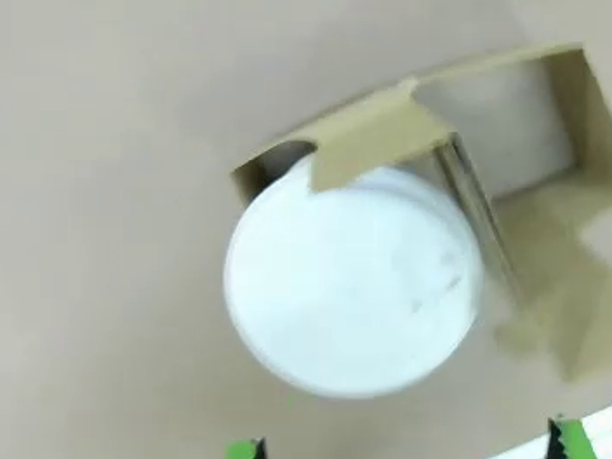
Q1. distance the point at x=525, y=87 and the point at x=232, y=152
In centimeters, please. Return JSON.
A1. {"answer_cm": 18.2}

Q2. At what distance from the camera does the point at x=525, y=87 appear in centimeters? Return JSON.
A2. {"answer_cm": 36.0}

Q3. Depth to the point at x=232, y=152, please. In centimeters, please. Return JSON.
A3. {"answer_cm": 38.1}

Q4. What depth does the camera see the point at x=146, y=26 at in centimeters? Return JSON.
A4. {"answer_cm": 36.6}

Q5. I'm wondering how far the point at x=179, y=423 is from the point at x=548, y=352. In centimeters, please. Return JSON.
A5. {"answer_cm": 26.3}

Q6. What's the z-distance of the point at x=91, y=421 from the camera in centimeters? Return JSON.
A6. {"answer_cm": 43.3}

Q7. What's the distance from my viewpoint to the point at x=548, y=352 in centimeters? Return JSON.
A7. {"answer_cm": 39.8}

Q8. Checking: how far is the point at x=179, y=423 from my camera right now in centimeters? Return JSON.
A8. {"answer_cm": 42.9}

